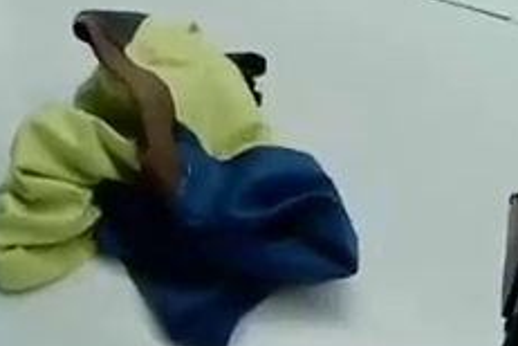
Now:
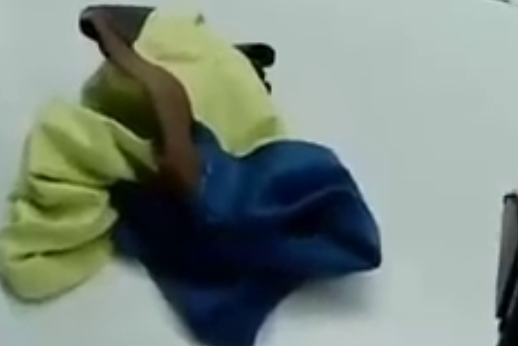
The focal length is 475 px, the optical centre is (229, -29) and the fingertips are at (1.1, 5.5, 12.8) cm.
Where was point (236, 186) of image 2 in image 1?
[217, 188]
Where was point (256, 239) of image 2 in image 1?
[235, 242]
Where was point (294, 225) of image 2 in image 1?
[272, 229]
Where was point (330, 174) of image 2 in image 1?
[312, 180]
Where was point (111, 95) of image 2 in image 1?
[104, 100]
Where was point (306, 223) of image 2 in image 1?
[282, 227]
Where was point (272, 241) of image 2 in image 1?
[250, 245]
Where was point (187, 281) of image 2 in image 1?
[165, 282]
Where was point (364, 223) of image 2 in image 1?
[342, 229]
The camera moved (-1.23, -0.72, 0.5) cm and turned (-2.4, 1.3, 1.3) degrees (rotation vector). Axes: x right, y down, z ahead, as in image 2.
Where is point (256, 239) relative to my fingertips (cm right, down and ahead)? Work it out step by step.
Match in image 1: (235, 242)
Lens distortion: too large to triangulate
Depth ≈ 19.7 cm
Right of the camera ≈ 1.3 cm
Down from the camera ≈ 12.5 cm
From the fingertips = (right, down, depth) - fingertips = (1.3, 12.5, 19.7) - (1.1, 5.5, 12.8) = (0.2, 7.0, 6.9) cm
Is that point where the fingertips would close? no
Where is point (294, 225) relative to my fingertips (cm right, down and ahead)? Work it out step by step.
Match in image 1: (272, 229)
Lens distortion: too large to triangulate
Depth ≈ 19.9 cm
Right of the camera ≈ 3.1 cm
Down from the camera ≈ 11.9 cm
From the fingertips = (right, down, depth) - fingertips = (3.1, 11.9, 19.9) - (1.1, 5.5, 12.8) = (2.0, 6.4, 7.1) cm
Is that point where the fingertips would close? no
